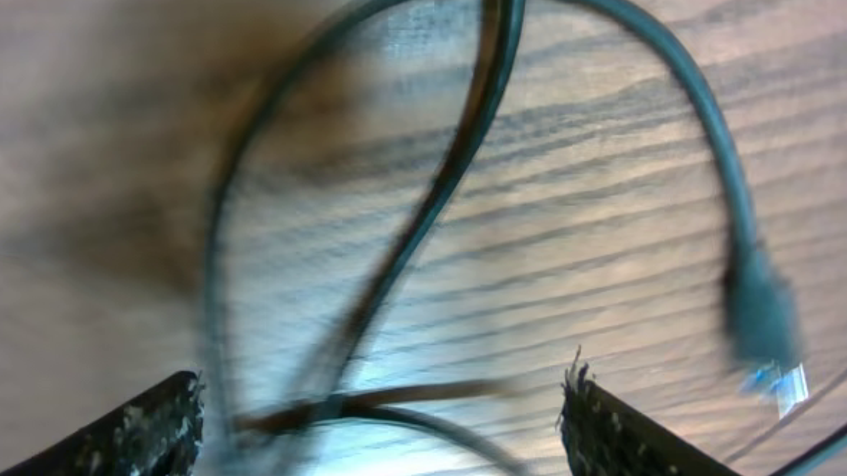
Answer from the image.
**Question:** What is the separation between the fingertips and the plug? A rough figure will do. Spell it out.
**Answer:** one hundred eighteen millimetres

